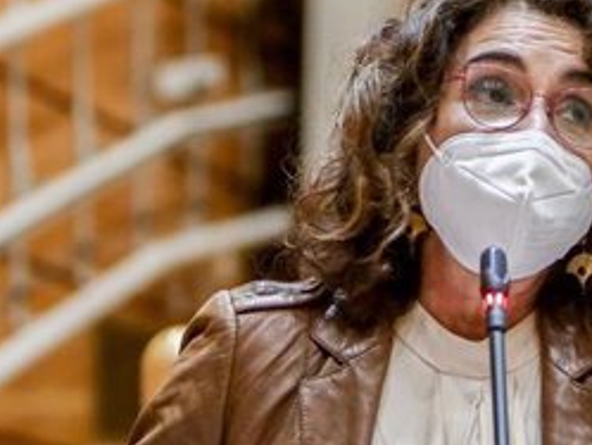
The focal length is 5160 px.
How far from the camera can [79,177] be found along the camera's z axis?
740 cm

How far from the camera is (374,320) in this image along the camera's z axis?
9.42 ft

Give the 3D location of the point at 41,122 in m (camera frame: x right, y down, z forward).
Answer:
(-0.39, -0.15, 7.84)

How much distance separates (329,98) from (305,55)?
20.9 feet

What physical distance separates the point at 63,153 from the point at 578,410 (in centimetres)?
517

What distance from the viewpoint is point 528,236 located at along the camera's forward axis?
2678 millimetres

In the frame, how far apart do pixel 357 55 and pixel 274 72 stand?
663cm

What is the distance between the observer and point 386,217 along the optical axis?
2891 mm

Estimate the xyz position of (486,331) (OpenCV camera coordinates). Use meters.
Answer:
(0.10, 0.06, 2.74)

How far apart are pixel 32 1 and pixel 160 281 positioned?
993 millimetres

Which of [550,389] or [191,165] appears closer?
[550,389]

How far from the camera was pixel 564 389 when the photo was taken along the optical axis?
2.81m

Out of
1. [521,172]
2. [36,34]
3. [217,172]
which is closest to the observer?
[521,172]

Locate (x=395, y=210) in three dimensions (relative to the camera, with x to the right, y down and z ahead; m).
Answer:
(0.06, -0.01, 2.88)

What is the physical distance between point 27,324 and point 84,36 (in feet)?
2.80

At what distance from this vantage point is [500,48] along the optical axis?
2.87 meters

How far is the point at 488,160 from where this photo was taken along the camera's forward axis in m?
2.71

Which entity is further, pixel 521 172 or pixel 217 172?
pixel 217 172

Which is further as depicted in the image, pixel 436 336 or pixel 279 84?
pixel 279 84

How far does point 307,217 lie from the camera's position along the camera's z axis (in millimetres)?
2966

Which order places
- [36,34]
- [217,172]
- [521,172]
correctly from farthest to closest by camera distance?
1. [217,172]
2. [36,34]
3. [521,172]

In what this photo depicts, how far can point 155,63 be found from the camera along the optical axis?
28.4 ft

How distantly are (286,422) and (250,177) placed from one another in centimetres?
667
